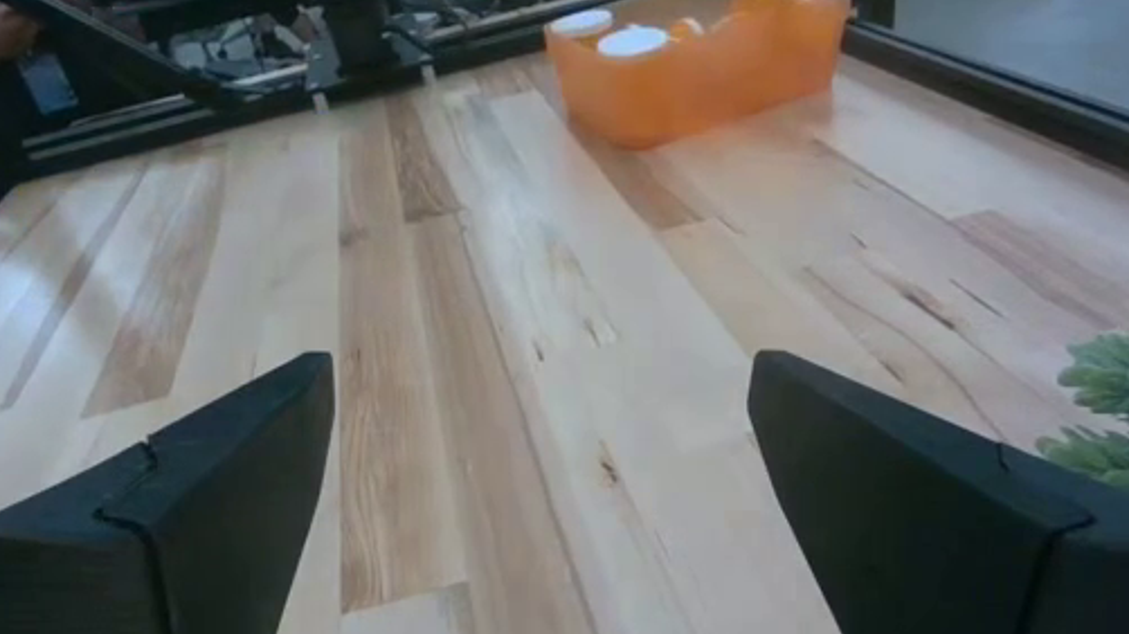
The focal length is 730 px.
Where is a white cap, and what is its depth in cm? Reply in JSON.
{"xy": [585, 23], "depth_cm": 53.1}
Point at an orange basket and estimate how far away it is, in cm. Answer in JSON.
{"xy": [725, 43], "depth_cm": 47.3}
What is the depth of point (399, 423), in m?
0.313
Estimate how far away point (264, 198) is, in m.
0.552
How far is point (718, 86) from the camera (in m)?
0.487
